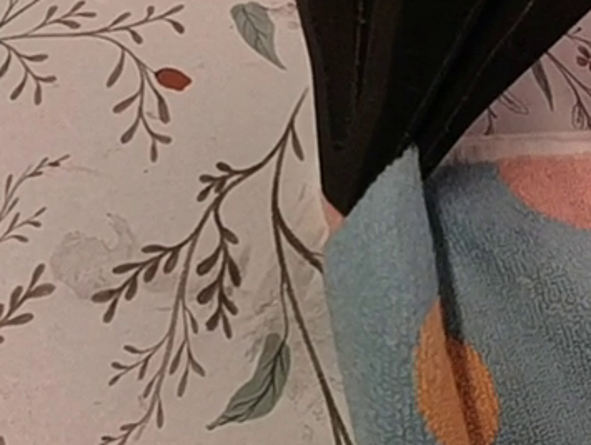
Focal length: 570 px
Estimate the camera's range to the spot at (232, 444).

12.1 centimeters

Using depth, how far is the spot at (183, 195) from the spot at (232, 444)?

6.4 centimeters

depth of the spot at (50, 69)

16.2 centimeters

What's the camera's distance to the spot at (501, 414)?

11.8 centimeters

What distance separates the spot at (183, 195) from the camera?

14.7 centimeters

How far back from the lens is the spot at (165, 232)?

14.2 centimeters

